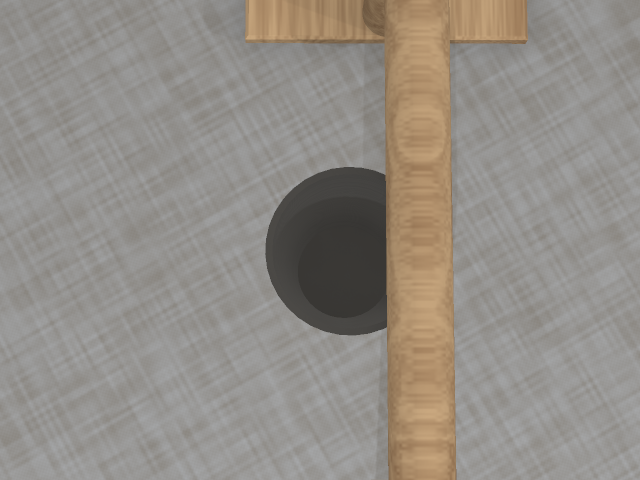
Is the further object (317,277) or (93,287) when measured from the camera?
(93,287)

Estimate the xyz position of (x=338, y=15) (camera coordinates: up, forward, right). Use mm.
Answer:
(127, 788, 10)

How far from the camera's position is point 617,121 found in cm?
79.5

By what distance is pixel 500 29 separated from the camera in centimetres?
78.9

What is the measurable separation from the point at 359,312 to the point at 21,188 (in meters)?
0.229

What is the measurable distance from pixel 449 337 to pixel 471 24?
27.6 centimetres

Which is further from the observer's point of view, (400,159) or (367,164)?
(367,164)

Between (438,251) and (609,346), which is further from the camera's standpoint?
(609,346)

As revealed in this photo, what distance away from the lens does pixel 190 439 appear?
2.517ft

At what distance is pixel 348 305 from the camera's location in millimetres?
669

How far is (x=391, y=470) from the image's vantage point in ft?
1.850

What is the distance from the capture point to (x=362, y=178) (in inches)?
23.58

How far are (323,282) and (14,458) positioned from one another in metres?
0.217

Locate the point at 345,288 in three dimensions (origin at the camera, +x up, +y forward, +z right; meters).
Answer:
(-0.023, 0.670, 0.012)

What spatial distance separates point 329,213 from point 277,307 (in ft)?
0.464

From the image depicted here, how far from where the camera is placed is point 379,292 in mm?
670

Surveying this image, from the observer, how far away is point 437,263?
0.568m
